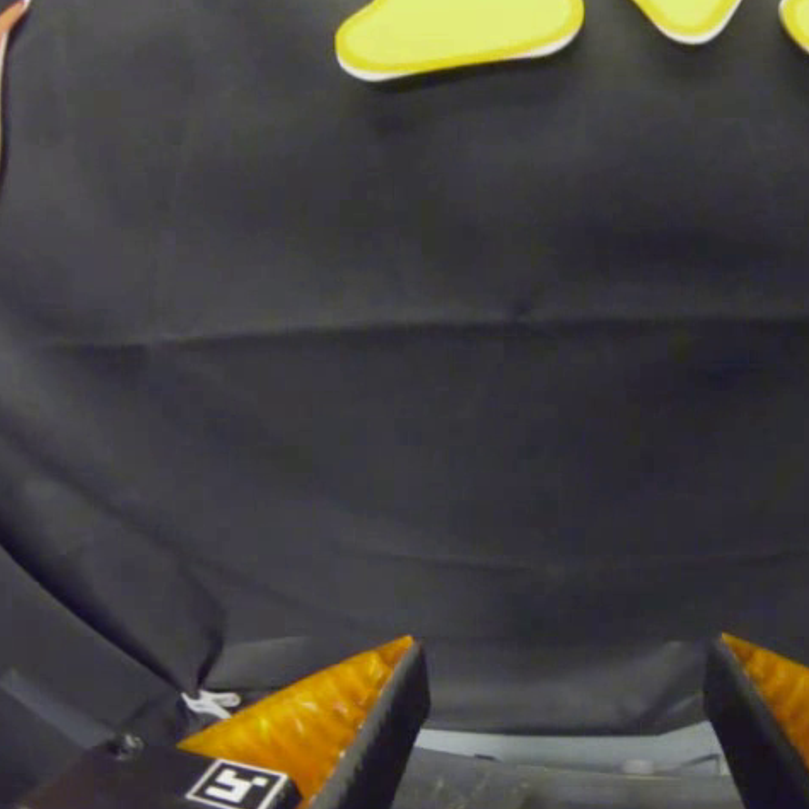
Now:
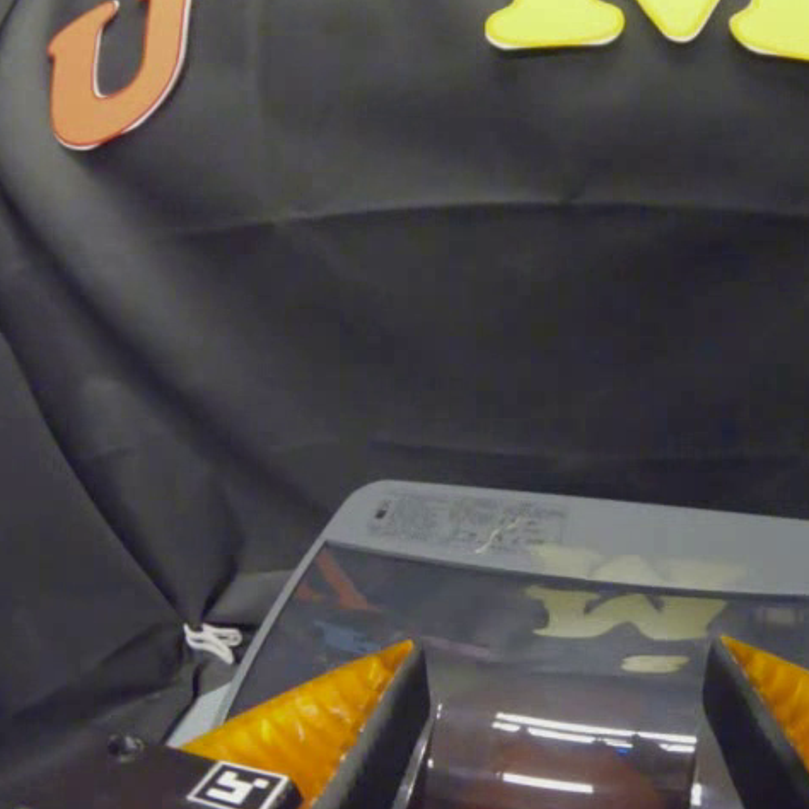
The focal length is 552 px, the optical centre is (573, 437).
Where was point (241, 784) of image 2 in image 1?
on the gripper
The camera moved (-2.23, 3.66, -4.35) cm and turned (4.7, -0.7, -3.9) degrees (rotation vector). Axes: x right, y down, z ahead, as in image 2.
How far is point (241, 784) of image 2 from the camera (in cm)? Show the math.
Same point in image 1: it moves with the camera, so can't triangulate
Depth by eye ≈ 6.0 cm
